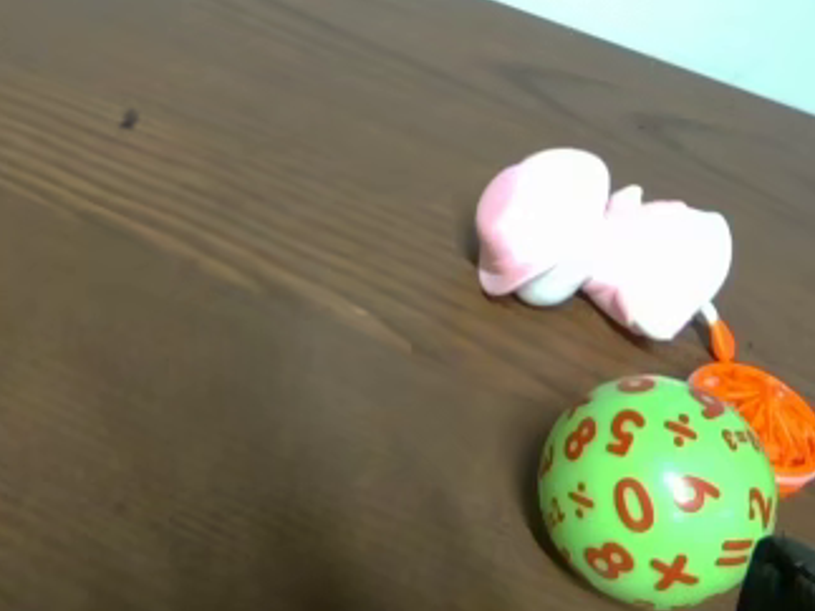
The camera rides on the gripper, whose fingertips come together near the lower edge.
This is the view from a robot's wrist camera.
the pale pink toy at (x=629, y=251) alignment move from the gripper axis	118 mm right; 57 mm down
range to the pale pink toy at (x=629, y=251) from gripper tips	265 mm
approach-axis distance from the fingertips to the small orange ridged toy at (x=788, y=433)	162 mm
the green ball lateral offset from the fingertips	85 mm right
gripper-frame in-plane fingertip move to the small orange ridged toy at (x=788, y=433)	158 mm right; 96 mm down
